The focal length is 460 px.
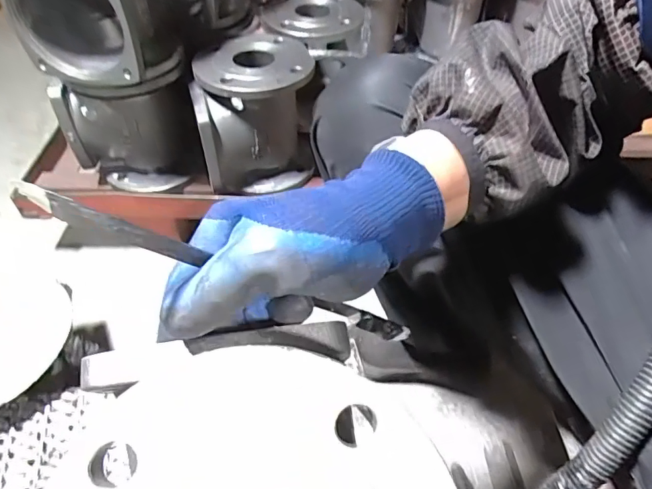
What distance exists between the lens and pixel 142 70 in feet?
1.974

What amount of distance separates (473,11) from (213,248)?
98.7 cm

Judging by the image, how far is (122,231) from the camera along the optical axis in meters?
0.188

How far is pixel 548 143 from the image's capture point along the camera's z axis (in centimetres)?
25.7

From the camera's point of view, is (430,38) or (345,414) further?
(430,38)

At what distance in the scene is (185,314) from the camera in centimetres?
20.7

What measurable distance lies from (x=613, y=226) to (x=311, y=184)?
56.3cm

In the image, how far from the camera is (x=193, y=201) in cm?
73.5

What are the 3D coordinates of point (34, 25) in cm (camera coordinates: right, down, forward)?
(-38.4, -28.9, 60.4)

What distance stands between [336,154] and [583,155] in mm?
170

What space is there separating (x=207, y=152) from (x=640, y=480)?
0.639 metres

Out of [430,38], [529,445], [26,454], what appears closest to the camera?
[26,454]

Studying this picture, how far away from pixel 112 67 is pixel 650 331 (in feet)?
2.046

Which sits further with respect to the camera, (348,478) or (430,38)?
(430,38)

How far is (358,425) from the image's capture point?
19.8 centimetres

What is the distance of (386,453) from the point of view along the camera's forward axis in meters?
0.195

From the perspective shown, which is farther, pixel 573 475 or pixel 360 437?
pixel 573 475

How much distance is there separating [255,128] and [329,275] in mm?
539

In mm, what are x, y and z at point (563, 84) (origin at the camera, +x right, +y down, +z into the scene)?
(133, -90, 256)

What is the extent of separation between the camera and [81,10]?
62.8 cm

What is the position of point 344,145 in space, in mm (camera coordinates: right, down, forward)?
(14, -76, 353)

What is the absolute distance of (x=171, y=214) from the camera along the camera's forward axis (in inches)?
29.80

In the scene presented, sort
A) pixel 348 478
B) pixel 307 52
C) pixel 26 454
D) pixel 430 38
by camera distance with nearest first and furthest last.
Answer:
1. pixel 348 478
2. pixel 26 454
3. pixel 307 52
4. pixel 430 38
